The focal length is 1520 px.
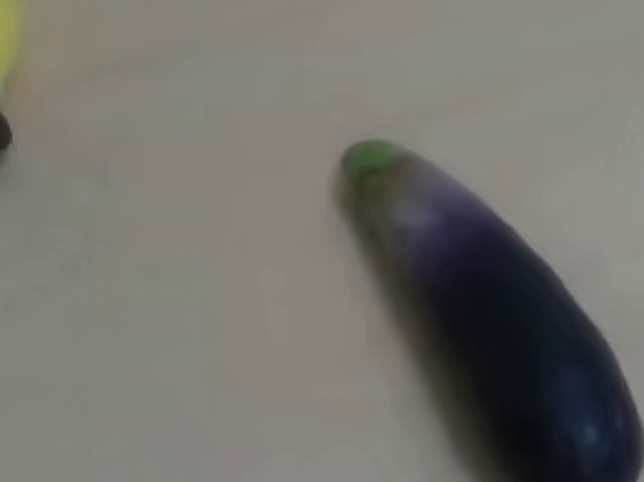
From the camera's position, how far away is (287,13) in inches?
23.81

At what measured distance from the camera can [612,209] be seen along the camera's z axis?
52.3cm

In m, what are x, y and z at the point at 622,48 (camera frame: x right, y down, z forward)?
(0.114, -0.073, 0.575)

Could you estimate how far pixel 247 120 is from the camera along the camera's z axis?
1.862ft

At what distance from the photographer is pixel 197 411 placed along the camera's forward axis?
48.2 cm

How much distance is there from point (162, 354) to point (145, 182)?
7.9 cm

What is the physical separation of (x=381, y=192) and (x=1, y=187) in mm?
142

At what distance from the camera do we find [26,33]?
61.1cm

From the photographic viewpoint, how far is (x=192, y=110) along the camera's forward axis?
0.574 metres

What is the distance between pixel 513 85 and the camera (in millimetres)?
567

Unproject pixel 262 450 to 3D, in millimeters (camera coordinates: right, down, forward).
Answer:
(-18, 65, 470)

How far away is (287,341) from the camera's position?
49.8 cm

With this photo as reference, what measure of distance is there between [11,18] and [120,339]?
0.516 feet

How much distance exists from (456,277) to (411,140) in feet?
0.314

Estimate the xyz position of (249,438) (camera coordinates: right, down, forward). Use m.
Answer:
(-0.022, 0.062, 0.474)

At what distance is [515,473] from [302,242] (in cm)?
12.8

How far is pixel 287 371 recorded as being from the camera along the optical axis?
0.489 metres

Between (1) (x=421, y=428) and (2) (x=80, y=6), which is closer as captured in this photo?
(1) (x=421, y=428)

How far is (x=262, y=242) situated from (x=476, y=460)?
0.116 meters
